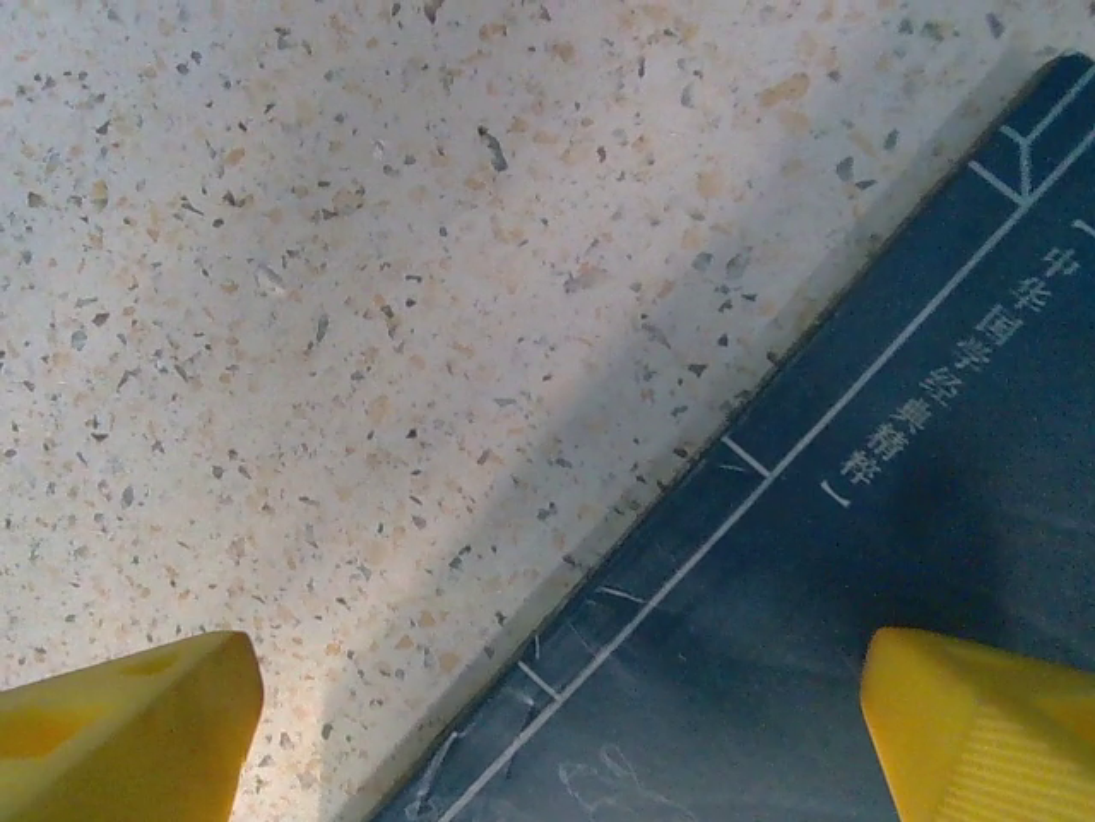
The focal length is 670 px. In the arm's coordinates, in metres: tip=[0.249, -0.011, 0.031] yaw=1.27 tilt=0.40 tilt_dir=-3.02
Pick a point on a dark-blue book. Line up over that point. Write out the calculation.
Dark-blue book: at (856, 548)
Where the gripper would land: (575, 622)
Gap right in the picture ≈ 0.042 m
Gap up in the picture ≈ 0.014 m
Picture right, in the arm's axes = (cos(yaw), sin(yaw)) = (cos(1.27), sin(1.27)) = (0.296, 0.955)
Picture up, in the arm's axes = (-sin(yaw), cos(yaw)) = (-0.955, 0.296)
Move = gap right × picture right + gap up × picture up = 0.042 × (0.296, 0.955) + 0.014 × (-0.955, 0.296) = (-0.001, 0.044) m
Target = tip + move = (0.249, -0.011) + (-0.001, 0.044) = (0.248, 0.033) m
Length of the move = √((-0.001)² + 0.044²) = 0.044 m
Lined up to begin with (within 0.02 m)? 0.044 ≥ 0.02, so no
